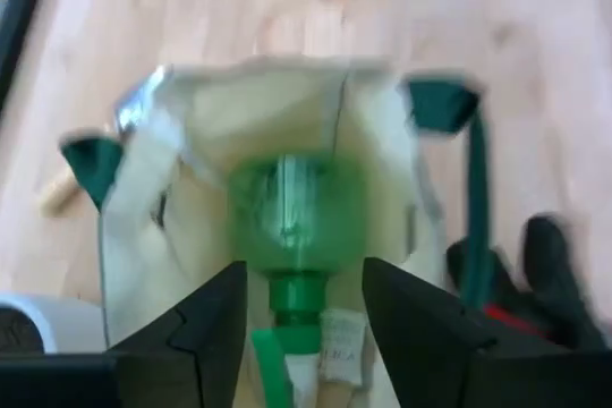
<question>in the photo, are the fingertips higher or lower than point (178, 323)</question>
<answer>In the photo, the fingertips appear higher than point (178, 323).</answer>
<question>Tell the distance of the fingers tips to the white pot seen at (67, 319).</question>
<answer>0.194 m from the fingertips.</answer>
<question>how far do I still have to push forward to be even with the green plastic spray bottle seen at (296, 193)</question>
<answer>0.105 m or so.</answer>
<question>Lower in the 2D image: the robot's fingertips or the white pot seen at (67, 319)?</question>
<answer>The white pot seen at (67, 319) is lower in the 2D image.</answer>
